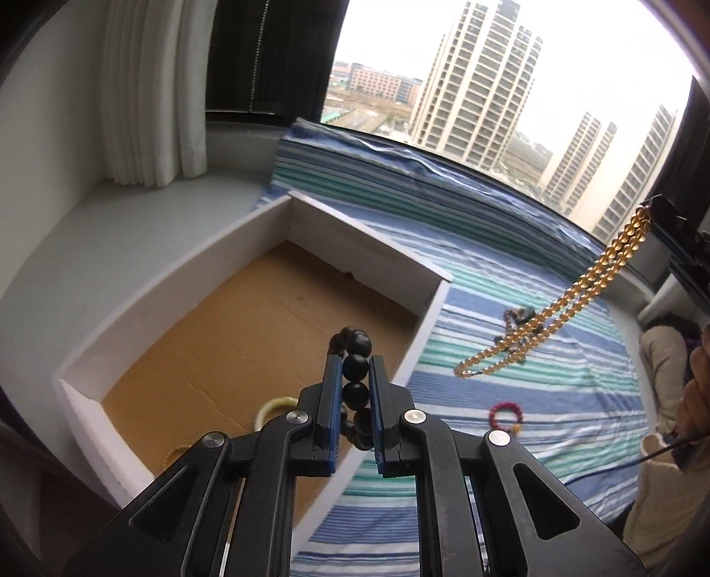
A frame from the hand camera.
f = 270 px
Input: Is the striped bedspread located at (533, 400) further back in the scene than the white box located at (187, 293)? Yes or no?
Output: yes
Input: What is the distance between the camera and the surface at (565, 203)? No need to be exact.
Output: 73cm
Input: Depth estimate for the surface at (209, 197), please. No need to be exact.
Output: 57cm
